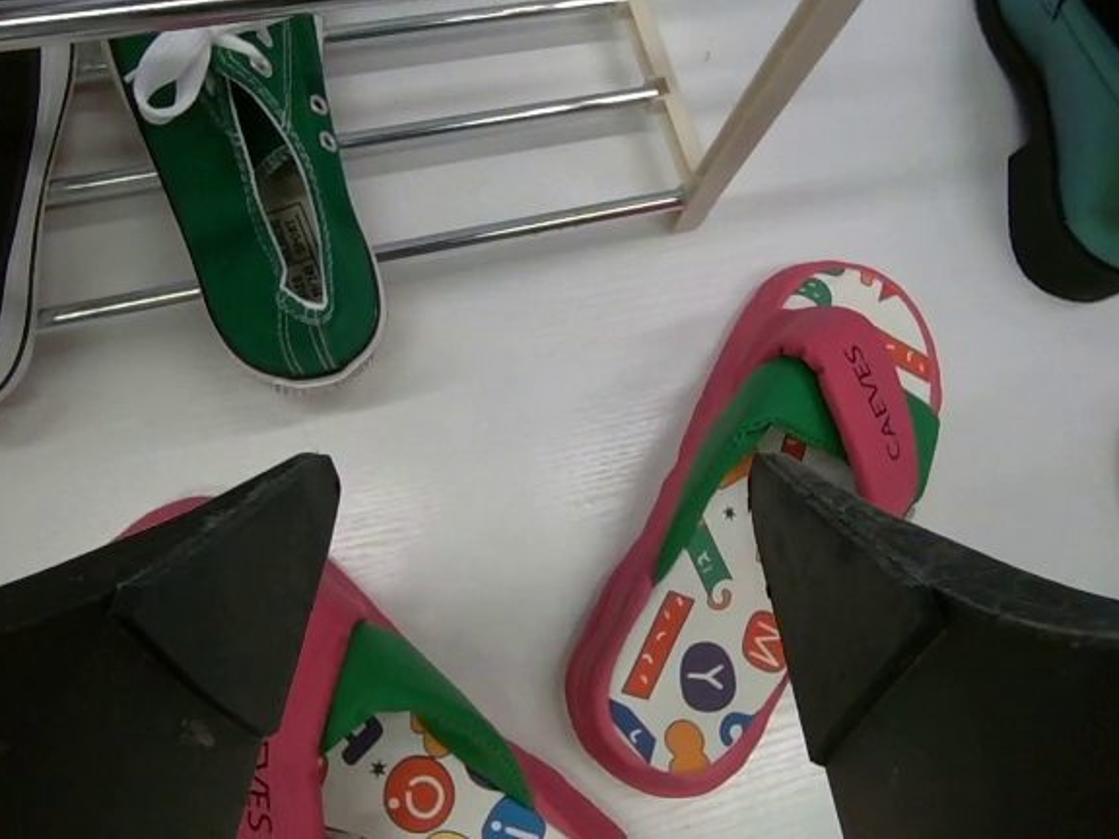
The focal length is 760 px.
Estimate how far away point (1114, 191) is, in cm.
36.6
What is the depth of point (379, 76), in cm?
38.7
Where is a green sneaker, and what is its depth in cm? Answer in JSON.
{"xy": [226, 100], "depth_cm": 26.6}
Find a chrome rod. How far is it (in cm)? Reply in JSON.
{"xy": [96, 309], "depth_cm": 31.3}
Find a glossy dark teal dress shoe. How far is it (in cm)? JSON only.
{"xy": [1081, 8], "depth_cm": 38.3}
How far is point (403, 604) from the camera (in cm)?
32.7
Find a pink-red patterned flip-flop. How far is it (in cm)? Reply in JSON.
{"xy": [826, 377], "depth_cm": 28.6}
